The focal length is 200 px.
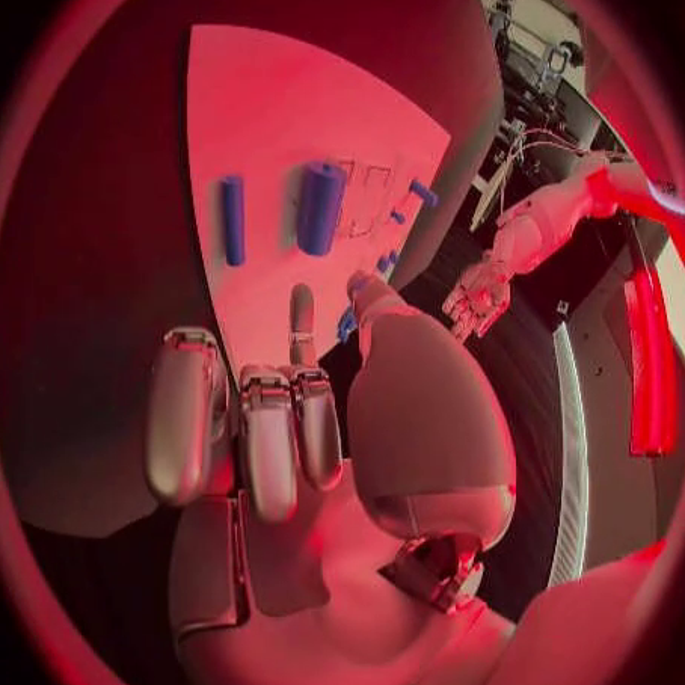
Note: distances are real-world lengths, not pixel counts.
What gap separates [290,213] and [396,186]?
6.27 inches

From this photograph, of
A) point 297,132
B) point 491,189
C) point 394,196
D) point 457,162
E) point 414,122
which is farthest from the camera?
point 491,189

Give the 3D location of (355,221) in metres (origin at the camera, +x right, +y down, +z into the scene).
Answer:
(0.014, -0.109, 0.213)

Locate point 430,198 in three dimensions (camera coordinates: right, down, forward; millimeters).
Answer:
(124, -162, 245)

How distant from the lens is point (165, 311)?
0.376 feet

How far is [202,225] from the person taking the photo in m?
0.10

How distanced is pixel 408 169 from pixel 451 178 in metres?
0.27

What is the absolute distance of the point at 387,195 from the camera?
23.4 cm

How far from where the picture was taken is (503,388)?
3.801 ft

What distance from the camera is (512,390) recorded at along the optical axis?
119.2 cm

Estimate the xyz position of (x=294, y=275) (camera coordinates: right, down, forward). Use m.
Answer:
(-0.050, -0.057, 0.210)

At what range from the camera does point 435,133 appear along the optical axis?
221 mm

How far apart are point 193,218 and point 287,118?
0.08 m

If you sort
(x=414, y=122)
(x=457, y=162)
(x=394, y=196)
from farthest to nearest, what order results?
(x=457, y=162) > (x=394, y=196) > (x=414, y=122)

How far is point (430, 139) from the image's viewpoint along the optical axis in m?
0.22

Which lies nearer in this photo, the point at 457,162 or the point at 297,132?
the point at 297,132

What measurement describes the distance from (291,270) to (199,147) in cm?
13.3

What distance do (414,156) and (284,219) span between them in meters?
0.20

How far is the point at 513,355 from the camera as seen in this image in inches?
54.41

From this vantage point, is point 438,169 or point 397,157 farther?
point 438,169

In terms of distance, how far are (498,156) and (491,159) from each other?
67mm

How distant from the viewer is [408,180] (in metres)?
0.25
